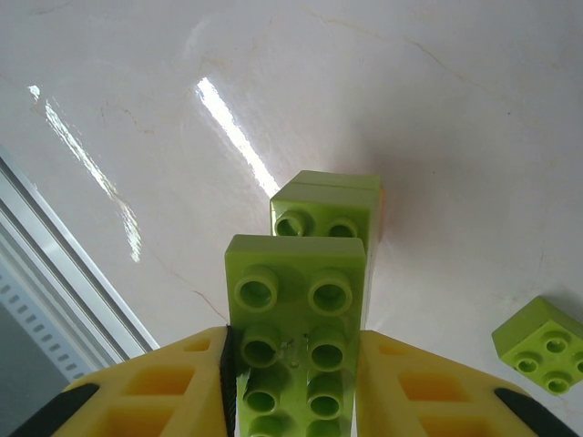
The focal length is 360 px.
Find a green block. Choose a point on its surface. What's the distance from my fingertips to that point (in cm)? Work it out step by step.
Where the fingertips would meet: at (294, 346), depth ~ 9.4 cm
Green block: at (539, 341), depth ~ 16.1 cm
Ahead = object depth - fingertip depth = 16.1 - 9.4 = 6.7 cm
Right of the fingertips ~ 11.3 cm
Down from the fingertips ~ 2.3 cm
Total distance = sqrt(ahead**2 + right**2 + down**2) = sqrt(6.7**2 + 11.3**2 + 2.3**2) = 13.3 cm
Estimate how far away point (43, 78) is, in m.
0.214
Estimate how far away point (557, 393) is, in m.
0.167
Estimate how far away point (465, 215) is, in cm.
17.0
